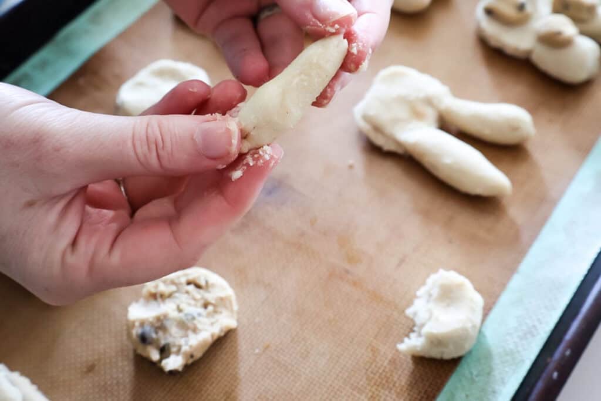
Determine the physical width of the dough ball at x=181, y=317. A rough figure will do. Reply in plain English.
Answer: Something like 4 cm.
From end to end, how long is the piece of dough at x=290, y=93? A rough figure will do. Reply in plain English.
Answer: Around 5 cm long.
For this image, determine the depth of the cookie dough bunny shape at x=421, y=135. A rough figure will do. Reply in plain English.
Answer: Depth: 40 cm.
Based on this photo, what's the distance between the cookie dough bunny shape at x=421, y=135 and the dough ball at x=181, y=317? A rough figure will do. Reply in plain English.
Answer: Around 13 cm.
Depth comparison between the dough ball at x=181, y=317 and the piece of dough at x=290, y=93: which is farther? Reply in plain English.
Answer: I think the dough ball.
